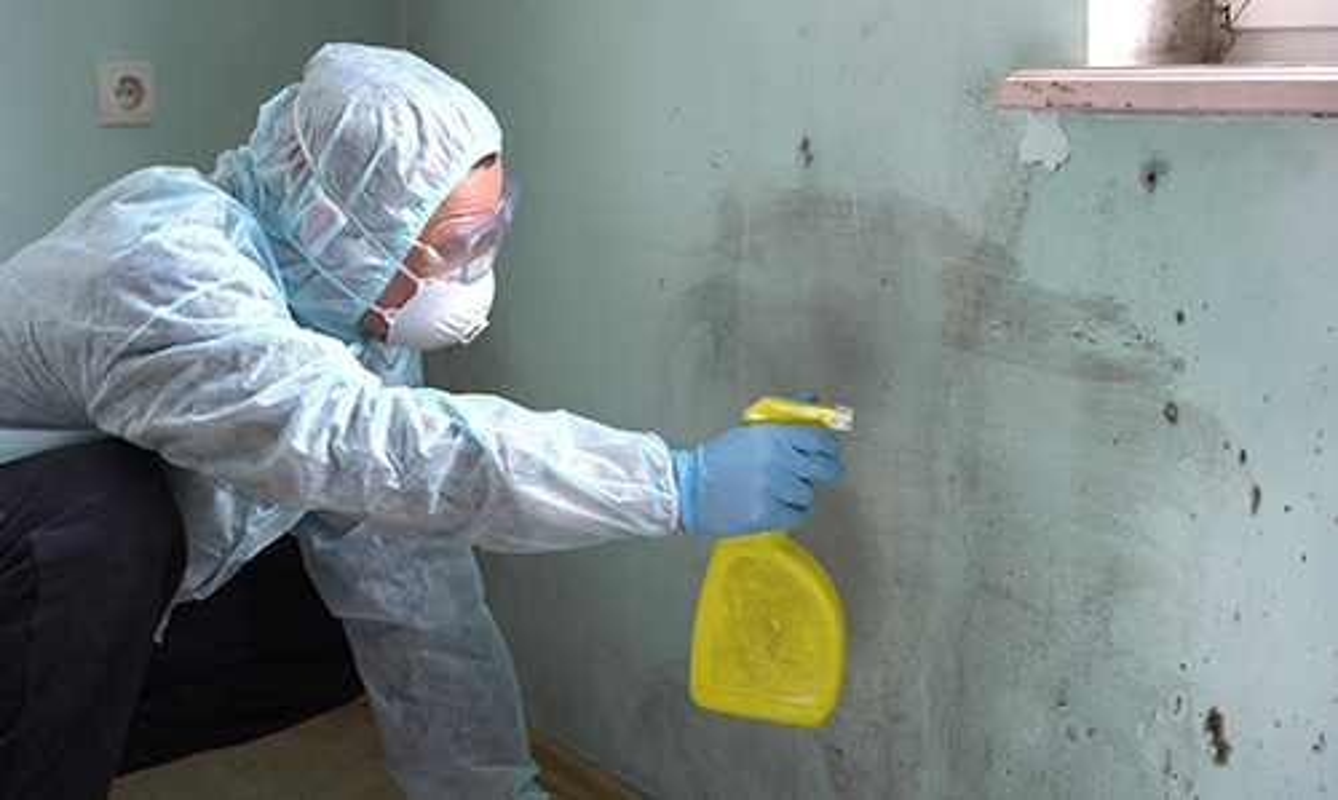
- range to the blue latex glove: 1.87 meters
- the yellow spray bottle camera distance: 1.99 meters
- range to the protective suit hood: 1.96 meters
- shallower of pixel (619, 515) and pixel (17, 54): pixel (619, 515)
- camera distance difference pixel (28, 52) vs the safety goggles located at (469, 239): 0.45 meters
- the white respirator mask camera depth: 2.04 meters
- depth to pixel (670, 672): 2.30 meters
